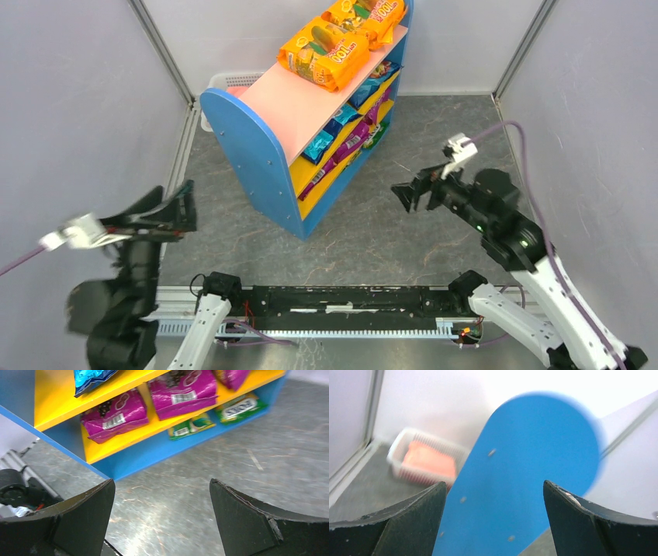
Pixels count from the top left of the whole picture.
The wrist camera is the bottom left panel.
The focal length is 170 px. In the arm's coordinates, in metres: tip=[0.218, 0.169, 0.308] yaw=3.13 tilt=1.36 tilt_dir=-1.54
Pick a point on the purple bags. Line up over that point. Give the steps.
Purple bags: pixel (114, 416)
Where the gripper would land: (190, 524)
Offset right in the image ≈ -0.121 m
Offset up in the image ≈ 0.186 m
Image right, in the arm's axes = (cos(yaw), sin(yaw)) = (cos(3.13), sin(3.13)) = (-1.000, 0.012)
Image up, in the arm's axes = (-sin(yaw), cos(yaw)) = (-0.012, -1.000)
Move = offset right * image right + offset up * image up = -0.121 * (-1.000, 0.012) + 0.186 * (-0.012, -1.000) = (0.119, -0.187) m
Target = tip + move = (0.218, 0.169) + (0.119, -0.187) = (0.337, -0.018) m
Distance to move = sqrt(0.119^2 + (-0.187)^2) = 0.222 m
Lined up already (within 0.02 m)? 0.222 >= 0.02, so no
